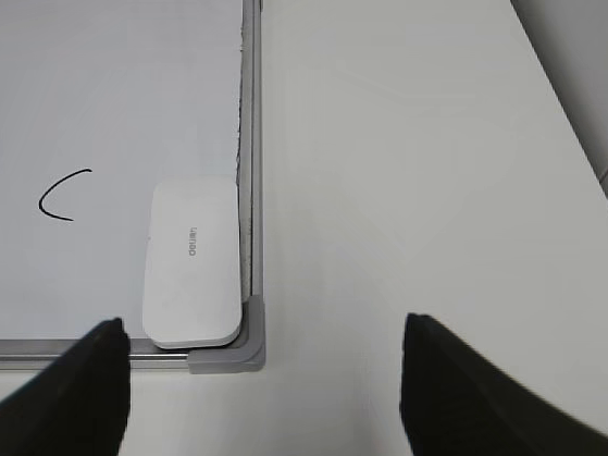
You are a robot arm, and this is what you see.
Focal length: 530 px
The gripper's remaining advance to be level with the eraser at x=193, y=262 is 22.4cm.
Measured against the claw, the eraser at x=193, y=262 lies left.
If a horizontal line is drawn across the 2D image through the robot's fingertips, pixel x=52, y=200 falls above it.
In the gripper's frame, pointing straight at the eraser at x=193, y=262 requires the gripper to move down.
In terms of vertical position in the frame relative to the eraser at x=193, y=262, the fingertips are further down.
